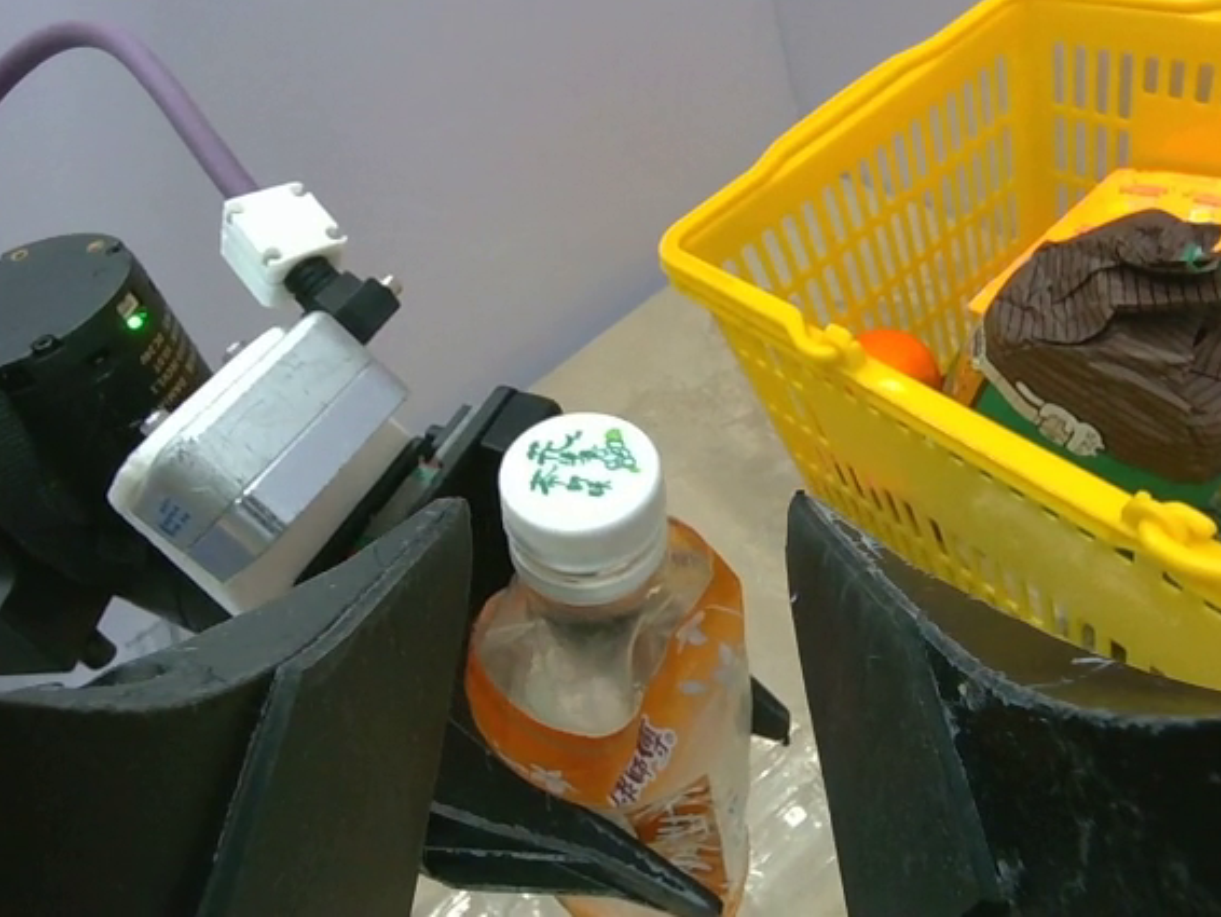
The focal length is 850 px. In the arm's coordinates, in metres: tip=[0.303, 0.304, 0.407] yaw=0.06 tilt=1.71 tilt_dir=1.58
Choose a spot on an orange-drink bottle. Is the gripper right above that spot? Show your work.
Orange-drink bottle: at (611, 728)
Where the gripper would land: (623, 514)
Offset right in the picture ≈ -0.019 m
Offset up in the picture ≈ -0.016 m
Picture right, in the arm's axes = (cos(yaw), sin(yaw)) = (cos(0.06), sin(0.06)) = (0.998, 0.060)
Picture up, in the arm's axes = (-sin(yaw), cos(yaw)) = (-0.060, 0.998)
Move = offset right · picture right + offset up · picture up = -0.019 · (0.998, 0.060) + (-0.016) · (-0.060, 0.998) = (-0.018, -0.017) m
Target = tip + move = (0.303, 0.304) + (-0.018, -0.017) = (0.285, 0.287) m
Distance to move = √((-0.018)² + (-0.017)²) = 0.025 m
Lined up (within 0.02 m)? 0.025 ≥ 0.02, so no
